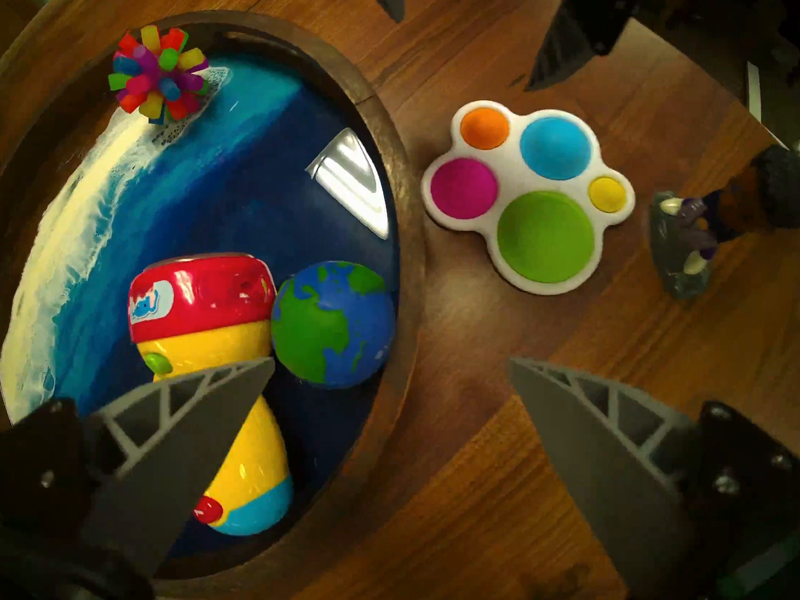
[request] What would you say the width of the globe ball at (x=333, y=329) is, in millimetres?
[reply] Around 59 mm.
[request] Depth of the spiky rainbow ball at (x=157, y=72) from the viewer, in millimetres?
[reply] Around 216 mm.
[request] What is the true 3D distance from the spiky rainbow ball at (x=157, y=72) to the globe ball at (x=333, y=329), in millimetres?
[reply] Around 223 mm.
